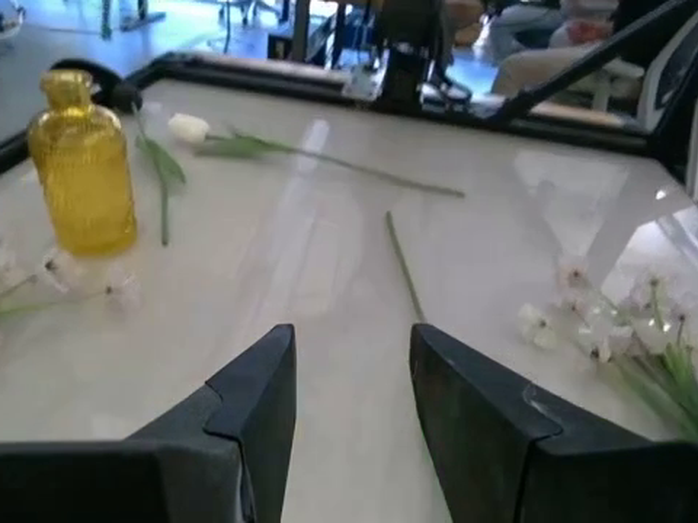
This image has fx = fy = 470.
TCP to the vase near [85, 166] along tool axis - 0.230 metres
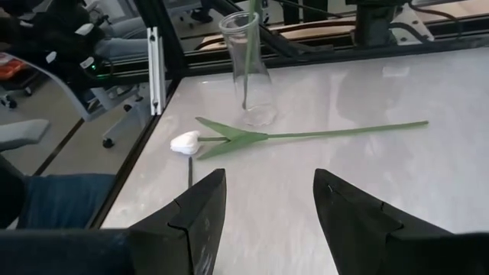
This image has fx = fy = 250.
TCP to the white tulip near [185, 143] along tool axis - 0.210 metres
